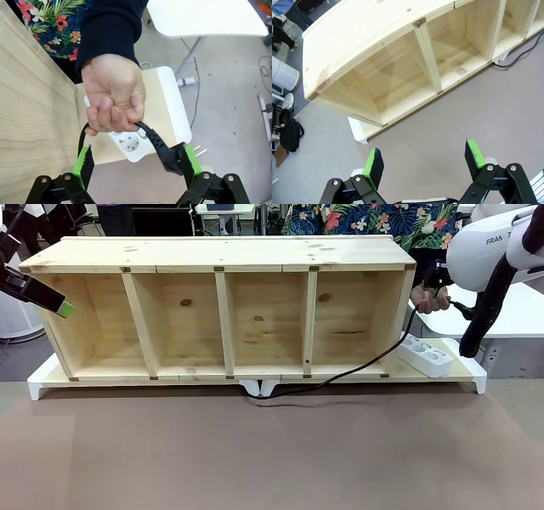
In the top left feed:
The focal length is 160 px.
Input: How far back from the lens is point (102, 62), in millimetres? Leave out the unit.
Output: 183
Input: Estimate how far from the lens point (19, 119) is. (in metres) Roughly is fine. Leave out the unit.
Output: 0.13
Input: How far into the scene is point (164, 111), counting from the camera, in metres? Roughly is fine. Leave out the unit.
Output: 0.37
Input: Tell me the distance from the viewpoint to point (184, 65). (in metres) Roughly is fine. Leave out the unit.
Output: 1.01
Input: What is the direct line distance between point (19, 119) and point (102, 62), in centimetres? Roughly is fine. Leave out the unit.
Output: 11
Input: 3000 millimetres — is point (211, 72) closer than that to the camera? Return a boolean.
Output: True
